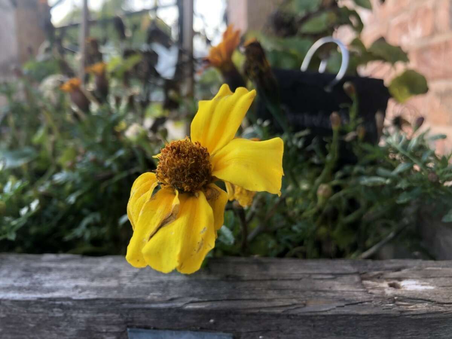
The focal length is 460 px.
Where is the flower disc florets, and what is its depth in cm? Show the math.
Location: (184, 166)
Endpoints: (158, 163), (211, 169)
Apparent span = sqrt((211 - 158)^2 + (169 - 163)^2) = 53 px
Actual span ≈ 1.6 cm
Depth = focal length * actual span / apparent span = 460 * 1.6 / 53 = 13.9 cm
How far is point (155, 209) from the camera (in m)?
0.133
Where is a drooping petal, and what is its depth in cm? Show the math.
Location: (183, 237)
Endpoints: (159, 271), (207, 203)
Apparent span = sqrt((207 - 159)^2 + (271 - 203)^2) = 83 px
Actual span ≈ 2.2 cm
Depth = focal length * actual span / apparent span = 460 * 2.2 / 83 = 12.2 cm
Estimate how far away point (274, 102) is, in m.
0.191
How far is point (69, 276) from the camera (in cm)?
16.8
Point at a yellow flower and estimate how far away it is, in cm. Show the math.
Location: (194, 187)
Endpoints: (139, 266), (254, 91)
Apparent span = sqrt((254 - 139)^2 + (266 - 91)^2) = 209 px
Actual span ≈ 6.1 cm
Depth = focal length * actual span / apparent span = 460 * 6.1 / 209 = 13.4 cm
